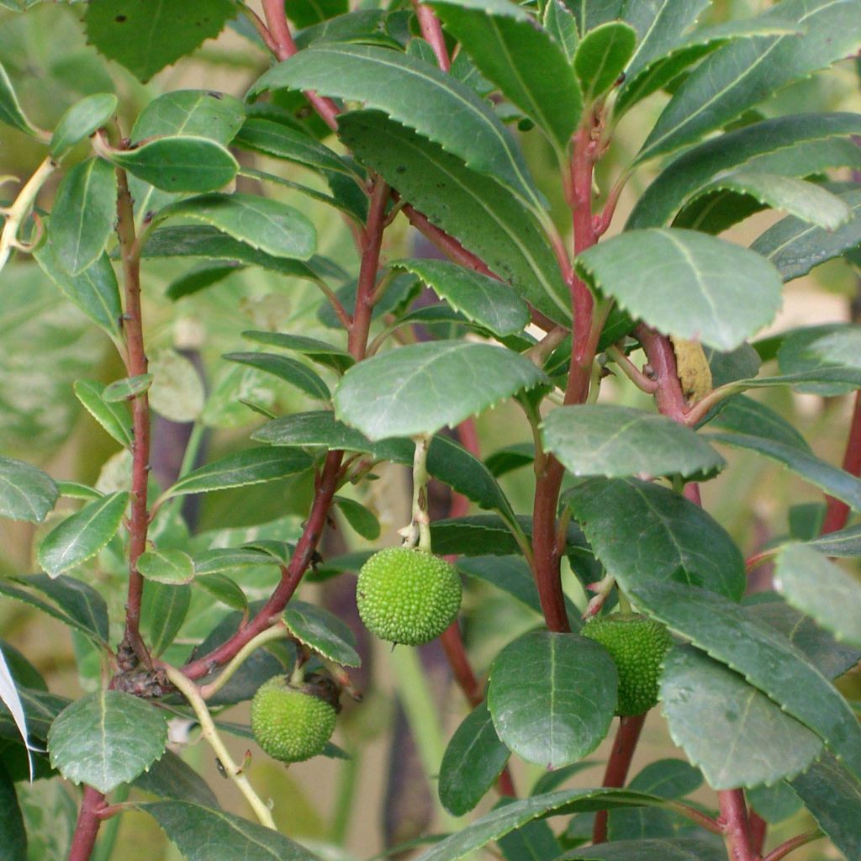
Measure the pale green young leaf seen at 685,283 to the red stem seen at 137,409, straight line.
11.3 cm.
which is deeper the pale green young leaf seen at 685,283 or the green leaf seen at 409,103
The green leaf.
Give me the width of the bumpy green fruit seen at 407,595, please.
1.8 cm.
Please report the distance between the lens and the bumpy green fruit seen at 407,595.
27.6 cm.
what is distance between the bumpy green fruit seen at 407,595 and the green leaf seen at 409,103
8.2 cm.
